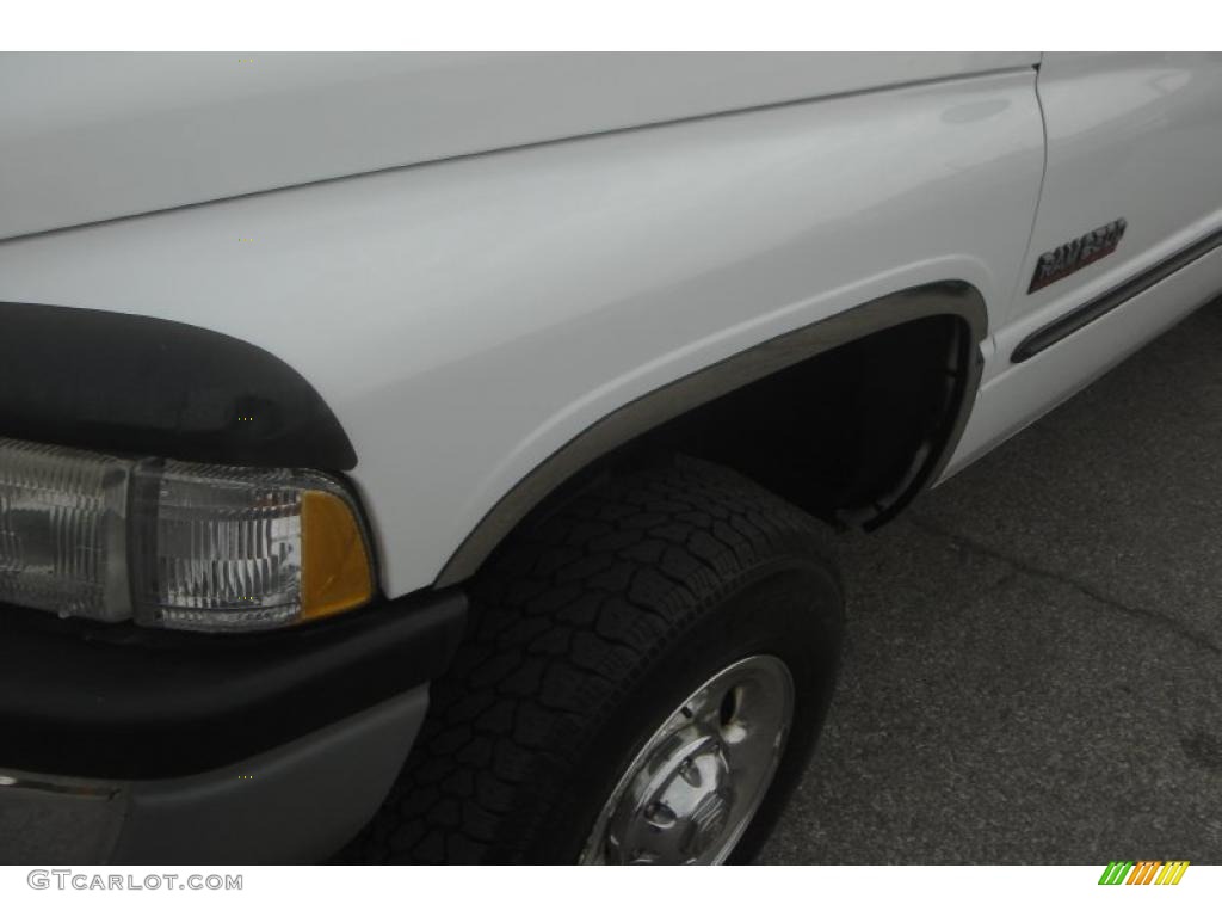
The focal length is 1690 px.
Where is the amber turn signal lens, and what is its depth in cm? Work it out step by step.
Pixel: (332, 558)
Edges: (323, 492), (337, 613)
Span in pixels = √((337 − 323)² + (613 − 492)²) = 122 px
Real span ≈ 11.8 cm
Distance = focal length × real span ÷ span in pixels = 1690 × 11.8 ÷ 122 = 163.5 cm
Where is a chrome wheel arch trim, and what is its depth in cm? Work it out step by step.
Pixel: (736, 377)
Edges: (434, 583), (986, 319)
Span in pixels = √((986 − 434)² + (583 − 319)²) = 612 px
Real span ≈ 69.2 cm
Distance = focal length × real span ÷ span in pixels = 1690 × 69.2 ÷ 612 = 191.1 cm
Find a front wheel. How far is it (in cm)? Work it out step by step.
Pixel: (628, 684)
Edges: (360, 857), (819, 523)
Span in pixels = √((819 − 360)² + (857 − 523)²) = 568 px
Real span ≈ 64.3 cm
Distance = focal length × real span ÷ span in pixels = 1690 × 64.3 ÷ 568 = 191.3 cm
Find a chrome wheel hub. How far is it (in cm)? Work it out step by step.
Pixel: (701, 770)
Edges: (622, 861), (785, 668)
Span in pixels = √((785 − 622)² + (861 − 668)²) = 253 px
Real span ≈ 31.3 cm
Distance = focal length × real span ÷ span in pixels = 1690 × 31.3 ÷ 253 = 209.1 cm
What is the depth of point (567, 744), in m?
1.828
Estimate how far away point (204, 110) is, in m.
1.588
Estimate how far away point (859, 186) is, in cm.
197.6
